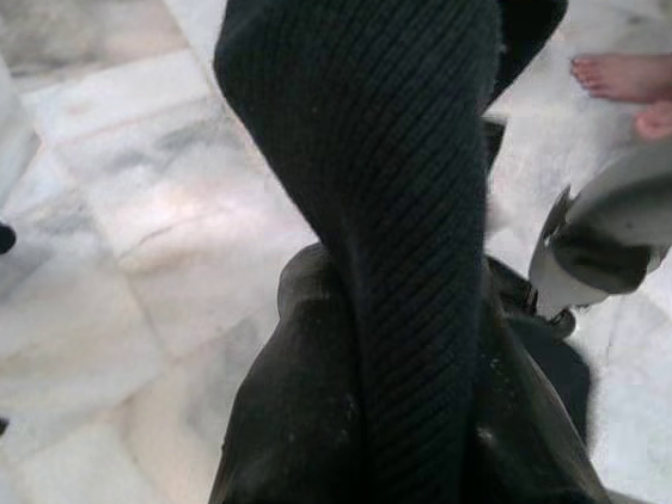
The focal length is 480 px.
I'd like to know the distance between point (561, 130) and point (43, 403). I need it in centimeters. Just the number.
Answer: 97.4
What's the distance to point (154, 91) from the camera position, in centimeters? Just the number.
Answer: 85.5
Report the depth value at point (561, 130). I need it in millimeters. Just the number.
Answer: 878
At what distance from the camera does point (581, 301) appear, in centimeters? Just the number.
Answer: 45.8
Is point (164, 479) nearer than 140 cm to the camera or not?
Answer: Yep
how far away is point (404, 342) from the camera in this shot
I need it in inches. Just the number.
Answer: 2.3
